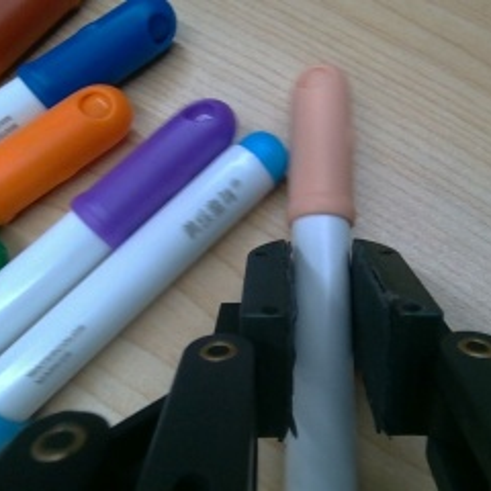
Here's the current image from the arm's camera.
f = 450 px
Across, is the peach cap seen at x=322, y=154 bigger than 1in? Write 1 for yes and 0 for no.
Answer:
0
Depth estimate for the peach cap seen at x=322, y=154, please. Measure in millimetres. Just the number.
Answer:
99
